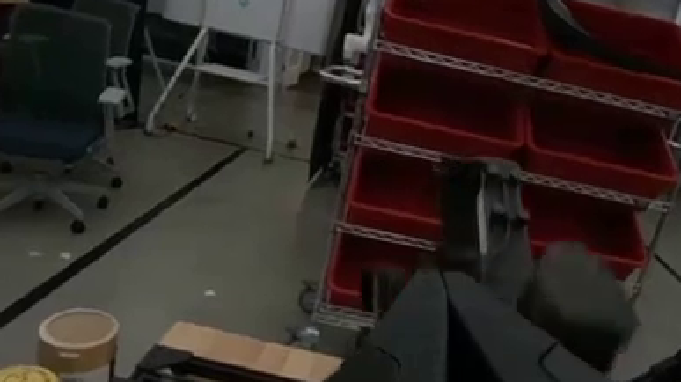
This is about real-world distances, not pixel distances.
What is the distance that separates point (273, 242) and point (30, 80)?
4.869ft

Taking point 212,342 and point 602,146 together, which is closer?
point 212,342

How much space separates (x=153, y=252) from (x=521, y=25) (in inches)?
79.36

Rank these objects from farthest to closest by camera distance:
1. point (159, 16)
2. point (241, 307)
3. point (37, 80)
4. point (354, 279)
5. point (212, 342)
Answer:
point (159, 16) → point (37, 80) → point (241, 307) → point (354, 279) → point (212, 342)

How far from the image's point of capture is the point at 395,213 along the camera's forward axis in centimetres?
207.1

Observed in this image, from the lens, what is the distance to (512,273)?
44.9 centimetres

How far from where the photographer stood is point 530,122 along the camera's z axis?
6.755 ft

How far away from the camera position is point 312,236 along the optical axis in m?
3.459

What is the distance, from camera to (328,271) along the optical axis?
86.07 inches

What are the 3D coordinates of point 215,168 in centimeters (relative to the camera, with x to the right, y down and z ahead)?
(-92.2, -17.0, 437.3)

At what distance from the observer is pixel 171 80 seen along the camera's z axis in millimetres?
5162

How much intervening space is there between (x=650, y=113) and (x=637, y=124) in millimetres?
134

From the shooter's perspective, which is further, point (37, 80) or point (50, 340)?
point (37, 80)

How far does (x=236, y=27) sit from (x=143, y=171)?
5.704ft

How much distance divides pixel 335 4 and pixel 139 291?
3.276m

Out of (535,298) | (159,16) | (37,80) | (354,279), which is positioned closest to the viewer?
(535,298)

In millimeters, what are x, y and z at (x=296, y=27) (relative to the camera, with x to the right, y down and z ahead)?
(-371, -1421, 5027)

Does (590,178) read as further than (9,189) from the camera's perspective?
No

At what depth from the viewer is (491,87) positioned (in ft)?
6.724

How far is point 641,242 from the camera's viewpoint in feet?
6.804

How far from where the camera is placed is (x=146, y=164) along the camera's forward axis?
4.118 meters

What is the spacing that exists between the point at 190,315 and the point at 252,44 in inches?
134.79

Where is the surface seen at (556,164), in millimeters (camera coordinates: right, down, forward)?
(775, -94, 1976)
